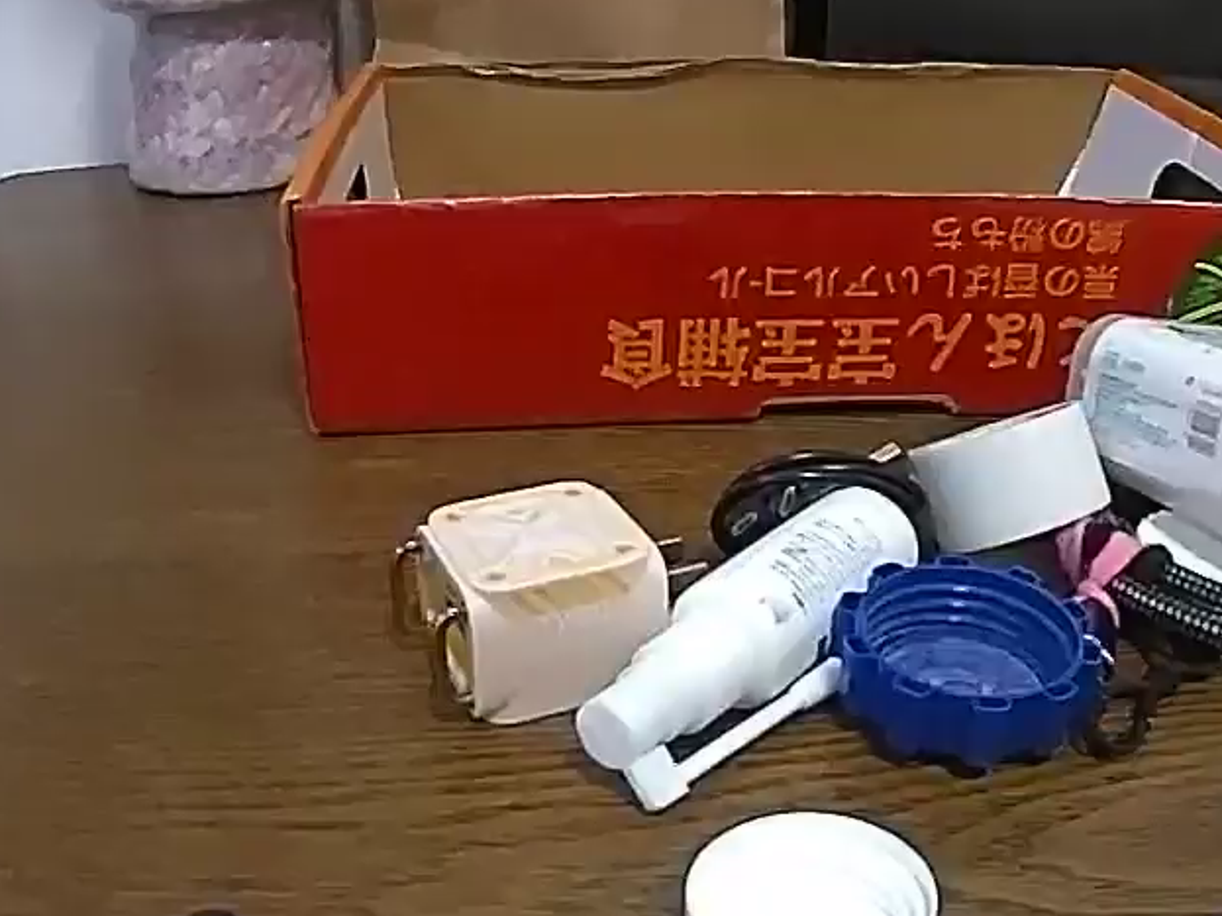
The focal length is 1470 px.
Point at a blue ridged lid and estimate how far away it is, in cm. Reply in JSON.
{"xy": [960, 663], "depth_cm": 29.4}
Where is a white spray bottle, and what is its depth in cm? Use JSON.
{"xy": [744, 630], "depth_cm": 28.8}
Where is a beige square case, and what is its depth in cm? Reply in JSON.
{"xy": [528, 601], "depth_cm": 28.5}
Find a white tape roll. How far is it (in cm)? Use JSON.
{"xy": [1013, 477], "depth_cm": 33.7}
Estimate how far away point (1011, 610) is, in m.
0.31
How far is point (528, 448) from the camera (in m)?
0.41
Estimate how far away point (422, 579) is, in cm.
30.9
